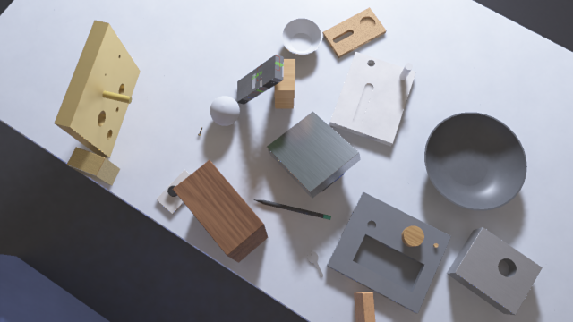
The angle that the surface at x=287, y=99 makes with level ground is 90°.
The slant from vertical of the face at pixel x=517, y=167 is 33°.
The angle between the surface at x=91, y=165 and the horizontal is 0°.
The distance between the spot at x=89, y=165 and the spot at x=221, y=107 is 0.251m.
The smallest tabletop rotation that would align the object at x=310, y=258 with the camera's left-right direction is 65°.
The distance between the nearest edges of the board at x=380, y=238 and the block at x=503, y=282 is 0.022m.
